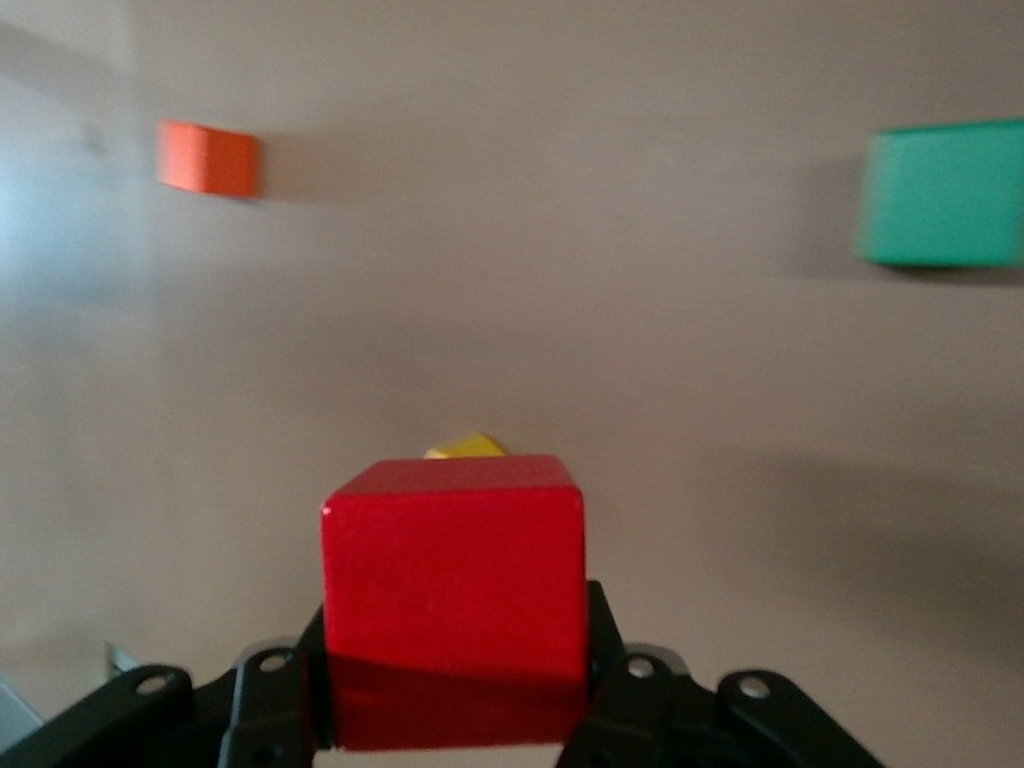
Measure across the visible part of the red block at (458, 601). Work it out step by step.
True size: about 4.8 cm
Edges: (326, 607), (585, 597)
Size in the image = sqrt((585 - 326)^2 + (607 - 597)^2) = 259 px
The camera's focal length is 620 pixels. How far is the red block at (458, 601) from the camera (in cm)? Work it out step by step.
Distance from the camera = focal length * true size / size in the image = 620 * 4.8 / 259 = 11.5 cm
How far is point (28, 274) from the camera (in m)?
0.753
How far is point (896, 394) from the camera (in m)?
0.275
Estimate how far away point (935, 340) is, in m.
0.264
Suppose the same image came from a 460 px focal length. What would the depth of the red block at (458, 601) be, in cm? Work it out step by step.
Distance from the camera = focal length * true size / size in the image = 460 * 4.8 / 259 = 8.5 cm
